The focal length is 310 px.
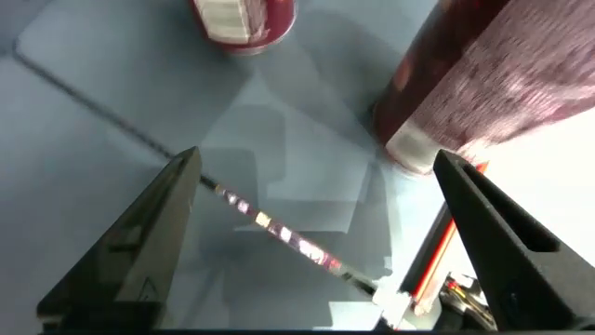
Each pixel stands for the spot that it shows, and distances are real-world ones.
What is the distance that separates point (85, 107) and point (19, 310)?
0.121 metres

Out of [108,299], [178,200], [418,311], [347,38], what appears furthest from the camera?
[347,38]

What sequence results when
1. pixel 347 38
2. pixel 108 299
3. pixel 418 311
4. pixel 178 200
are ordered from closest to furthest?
pixel 108 299
pixel 178 200
pixel 418 311
pixel 347 38

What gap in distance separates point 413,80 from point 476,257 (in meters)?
0.072

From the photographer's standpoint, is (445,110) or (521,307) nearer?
(521,307)

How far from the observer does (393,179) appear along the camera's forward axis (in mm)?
180

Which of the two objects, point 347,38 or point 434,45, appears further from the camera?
point 347,38

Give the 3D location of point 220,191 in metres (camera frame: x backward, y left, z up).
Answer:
(-0.182, 0.045, -0.011)

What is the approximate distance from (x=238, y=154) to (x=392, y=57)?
4.62 inches

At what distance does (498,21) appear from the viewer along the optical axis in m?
0.082

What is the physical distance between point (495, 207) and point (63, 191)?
22.1 centimetres

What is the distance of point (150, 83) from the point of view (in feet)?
0.664

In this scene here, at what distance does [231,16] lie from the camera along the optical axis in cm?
16.5

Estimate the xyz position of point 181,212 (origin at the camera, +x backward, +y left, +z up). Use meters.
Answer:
(-0.108, 0.040, -0.014)

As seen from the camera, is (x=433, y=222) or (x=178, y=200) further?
(x=433, y=222)

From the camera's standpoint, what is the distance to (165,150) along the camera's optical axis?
7.48 inches

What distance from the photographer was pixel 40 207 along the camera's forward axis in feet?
0.601

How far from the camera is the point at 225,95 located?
0.198 meters

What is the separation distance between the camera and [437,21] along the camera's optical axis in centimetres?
10.6

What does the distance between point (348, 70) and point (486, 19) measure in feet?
0.387

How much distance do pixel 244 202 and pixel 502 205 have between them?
0.414 ft

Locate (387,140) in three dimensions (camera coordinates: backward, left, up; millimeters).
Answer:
(-173, -51, 19)

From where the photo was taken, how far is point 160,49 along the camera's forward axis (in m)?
0.209
